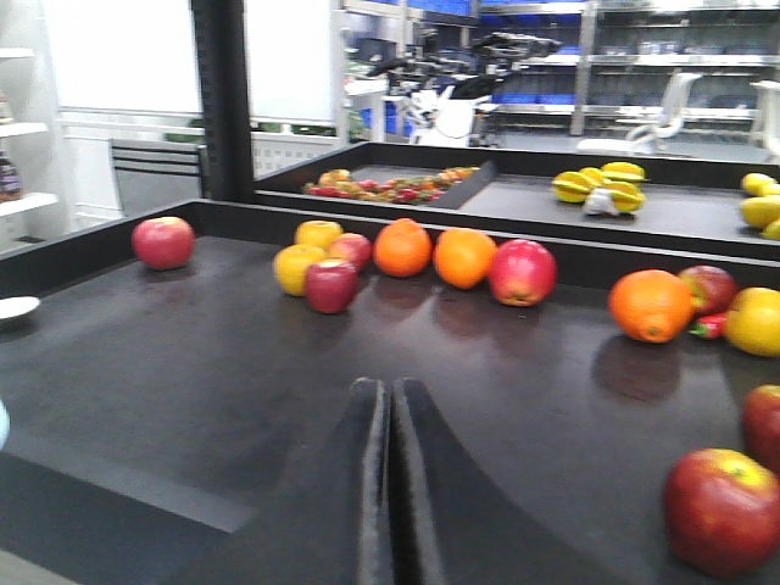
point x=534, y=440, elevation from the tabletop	0.000 m
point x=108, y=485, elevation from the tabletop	0.068 m
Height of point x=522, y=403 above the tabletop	0.000 m
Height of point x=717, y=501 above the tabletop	0.073 m
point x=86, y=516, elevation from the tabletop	0.033 m
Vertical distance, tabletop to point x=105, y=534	0.022 m
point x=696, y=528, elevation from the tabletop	0.052 m
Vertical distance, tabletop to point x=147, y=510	0.062 m
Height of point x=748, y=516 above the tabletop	0.071 m
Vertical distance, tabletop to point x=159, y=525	0.052 m
